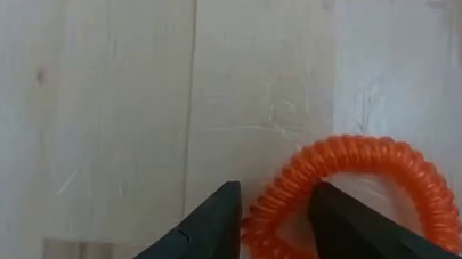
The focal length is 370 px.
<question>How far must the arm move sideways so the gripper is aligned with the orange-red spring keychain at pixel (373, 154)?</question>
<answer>right by 0.022 m</answer>
